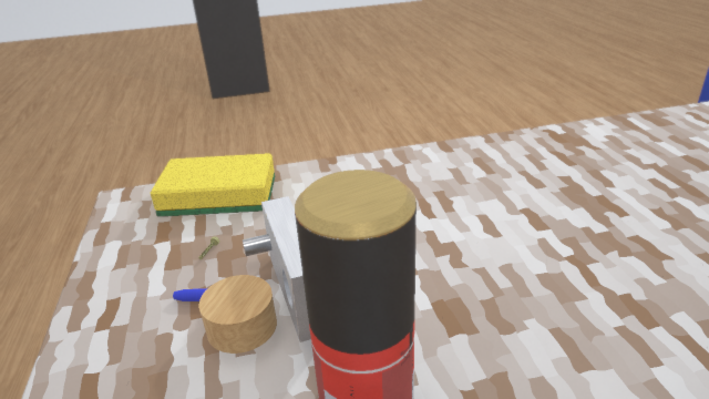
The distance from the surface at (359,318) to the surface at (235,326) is 119 millimeters.
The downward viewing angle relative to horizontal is 31°.
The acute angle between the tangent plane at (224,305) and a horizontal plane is 0°.
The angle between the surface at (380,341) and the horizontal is 90°.
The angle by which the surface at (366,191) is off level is 0°.
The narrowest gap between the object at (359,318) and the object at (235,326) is 51 millimeters.
